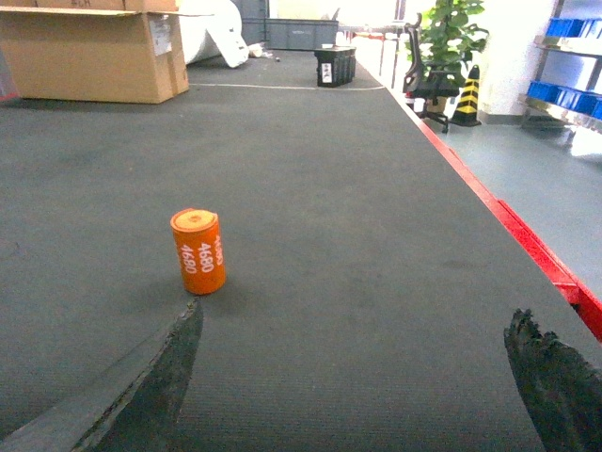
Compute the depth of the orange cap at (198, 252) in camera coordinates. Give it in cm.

36.4 cm.

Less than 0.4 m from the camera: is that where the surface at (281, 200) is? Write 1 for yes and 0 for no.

0

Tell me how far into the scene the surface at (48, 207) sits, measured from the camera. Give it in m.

0.554 m.

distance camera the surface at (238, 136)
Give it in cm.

89.6 cm.

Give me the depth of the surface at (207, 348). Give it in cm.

33.2 cm.

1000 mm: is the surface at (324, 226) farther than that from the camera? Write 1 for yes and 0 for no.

0

